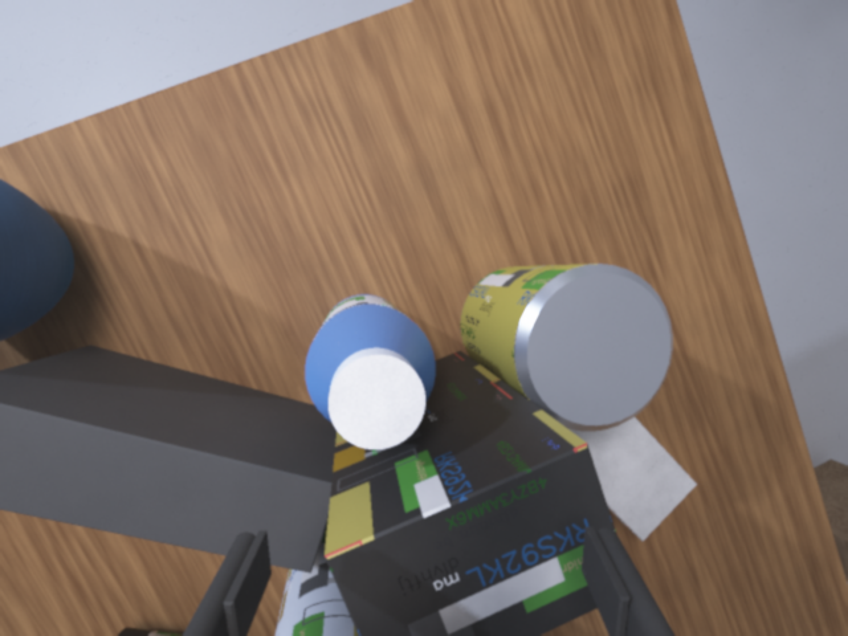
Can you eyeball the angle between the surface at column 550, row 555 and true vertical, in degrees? 90°
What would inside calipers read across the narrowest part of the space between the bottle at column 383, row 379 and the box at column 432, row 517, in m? 0.004 meters
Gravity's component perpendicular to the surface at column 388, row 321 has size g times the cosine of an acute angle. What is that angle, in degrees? 66°
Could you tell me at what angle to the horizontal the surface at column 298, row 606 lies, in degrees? 90°
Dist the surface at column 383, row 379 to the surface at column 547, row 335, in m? 0.083 meters
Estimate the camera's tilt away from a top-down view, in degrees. 10°
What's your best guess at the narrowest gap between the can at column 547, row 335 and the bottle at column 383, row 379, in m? 0.034 meters
